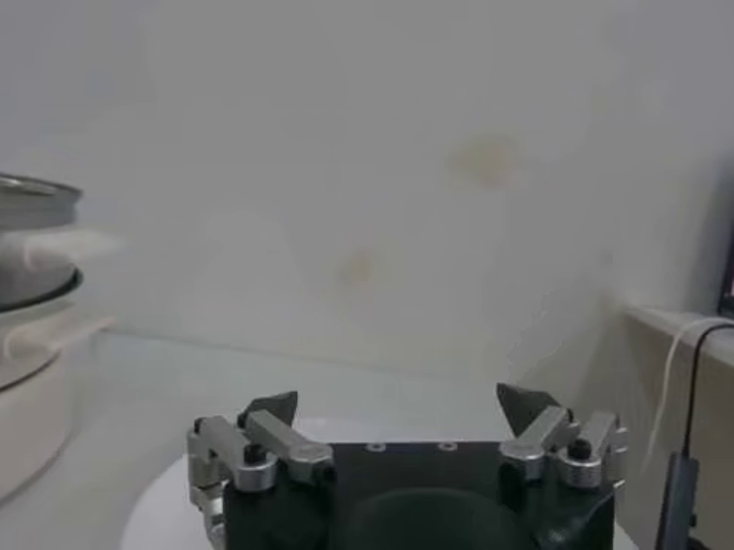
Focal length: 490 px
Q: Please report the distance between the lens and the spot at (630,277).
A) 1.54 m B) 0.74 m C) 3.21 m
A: B) 0.74 m
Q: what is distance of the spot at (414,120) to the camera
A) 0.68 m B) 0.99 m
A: A) 0.68 m
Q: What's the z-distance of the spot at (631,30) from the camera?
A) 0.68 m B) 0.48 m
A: A) 0.68 m
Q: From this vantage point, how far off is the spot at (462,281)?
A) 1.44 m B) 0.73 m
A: B) 0.73 m
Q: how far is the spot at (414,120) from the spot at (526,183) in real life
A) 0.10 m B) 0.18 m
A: B) 0.18 m
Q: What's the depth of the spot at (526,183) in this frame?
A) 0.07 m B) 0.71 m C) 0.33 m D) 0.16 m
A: B) 0.71 m
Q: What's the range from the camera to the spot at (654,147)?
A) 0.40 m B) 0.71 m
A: B) 0.71 m
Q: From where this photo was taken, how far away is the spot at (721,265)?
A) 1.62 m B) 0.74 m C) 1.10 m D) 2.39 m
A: B) 0.74 m
